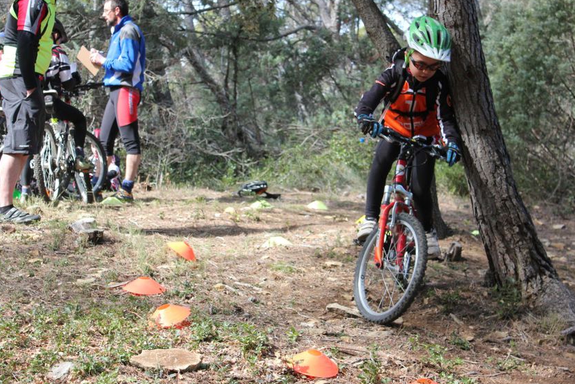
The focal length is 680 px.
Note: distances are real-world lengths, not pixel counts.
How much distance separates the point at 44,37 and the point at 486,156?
367 centimetres

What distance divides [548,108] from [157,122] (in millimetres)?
6702

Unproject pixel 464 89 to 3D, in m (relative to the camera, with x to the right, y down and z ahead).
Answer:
(1.24, -0.71, 4.78)

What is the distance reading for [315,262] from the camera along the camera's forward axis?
18.6ft

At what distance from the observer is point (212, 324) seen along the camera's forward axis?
384 cm

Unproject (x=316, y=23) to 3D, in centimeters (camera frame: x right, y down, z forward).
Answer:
(91, -521, 2106)

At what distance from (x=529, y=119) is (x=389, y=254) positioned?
24.1ft

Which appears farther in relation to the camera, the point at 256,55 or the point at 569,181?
the point at 256,55

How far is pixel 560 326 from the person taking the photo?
175 inches

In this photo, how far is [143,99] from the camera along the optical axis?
39.3ft

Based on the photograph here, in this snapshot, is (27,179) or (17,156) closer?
(17,156)

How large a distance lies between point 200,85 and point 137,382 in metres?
12.6

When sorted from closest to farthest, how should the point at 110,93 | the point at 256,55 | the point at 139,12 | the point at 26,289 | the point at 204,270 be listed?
the point at 26,289
the point at 204,270
the point at 110,93
the point at 139,12
the point at 256,55

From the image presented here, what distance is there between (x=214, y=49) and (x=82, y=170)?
7509mm

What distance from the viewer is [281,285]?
4993mm

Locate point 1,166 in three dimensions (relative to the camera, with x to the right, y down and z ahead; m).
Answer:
(-2.42, -0.22, 5.76)

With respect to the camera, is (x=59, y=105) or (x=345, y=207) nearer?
(x=59, y=105)

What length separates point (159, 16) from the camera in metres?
11.8

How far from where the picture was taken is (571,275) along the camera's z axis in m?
6.54

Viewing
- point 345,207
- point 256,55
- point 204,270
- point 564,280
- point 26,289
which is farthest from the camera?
point 256,55

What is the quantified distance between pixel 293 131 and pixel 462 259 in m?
8.87

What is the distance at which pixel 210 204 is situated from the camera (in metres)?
8.21

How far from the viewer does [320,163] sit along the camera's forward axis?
39.8 ft
